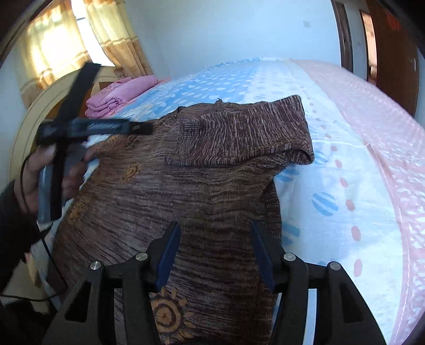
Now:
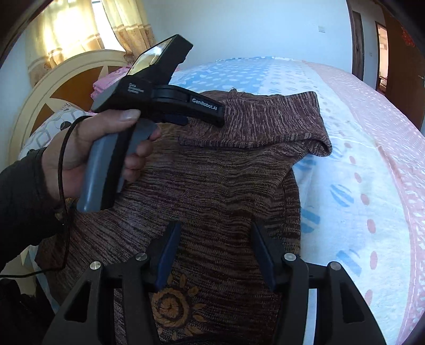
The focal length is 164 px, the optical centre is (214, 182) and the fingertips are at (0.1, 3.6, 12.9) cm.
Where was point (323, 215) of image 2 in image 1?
[304, 227]
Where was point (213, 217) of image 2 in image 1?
[198, 235]
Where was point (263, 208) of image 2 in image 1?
[246, 221]
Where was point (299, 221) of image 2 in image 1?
[280, 235]
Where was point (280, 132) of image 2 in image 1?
[263, 144]
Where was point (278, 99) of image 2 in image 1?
[262, 107]
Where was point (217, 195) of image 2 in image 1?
[201, 214]
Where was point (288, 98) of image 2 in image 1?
[271, 105]
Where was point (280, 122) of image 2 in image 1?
[263, 132]
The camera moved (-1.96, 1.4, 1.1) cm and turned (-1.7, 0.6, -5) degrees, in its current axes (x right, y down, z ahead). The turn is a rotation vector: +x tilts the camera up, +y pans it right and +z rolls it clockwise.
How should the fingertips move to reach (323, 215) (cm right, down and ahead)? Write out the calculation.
Match in image 1: (304, 227)
Lens distortion: too large to triangulate
Estimated depth ~ 11.7 cm
Right of the camera ~ 9.5 cm
Down from the camera ~ 2.9 cm
Offset = (right, down, depth) - fingertips = (9.5, 2.9, 11.7) - (0.1, 3.6, 12.9) = (9.4, -0.7, -1.2) cm
Between the fingers? no
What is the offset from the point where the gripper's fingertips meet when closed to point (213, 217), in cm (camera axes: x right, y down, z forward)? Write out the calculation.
Match in image 1: (198, 235)
Lens distortion: small
With the camera's turn undone = (198, 235) rotated by (1.7, -0.6, 5) degrees = (192, 228)
Shift in x = 192 - 213 = -21 px
Pixels from centre = 192 - 214 = -22 px
Depth = (focal length * move right - pixels from centre * move ahead) / shift = (164 * (-1.96) - (-22) * 1.1) / (-21) = (-321.44 - (-24.2)) / (-21) = -297.24 / (-21) = 14.2 cm
Right of the camera = (x - centre x) * depth / focal length = (213 - 214) * 14.2 / 164 = -0.1 cm
Down from the camera = (y - centre y) * depth / focal length = (217 - 182) * 14.2 / 164 = 3.0 cm
Offset = (right, down, depth) - fingertips = (-0.1, 3.0, 14.2) - (0.1, 3.6, 12.9) = (-0.2, -0.6, 1.3) cm
Between the fingers? maybe
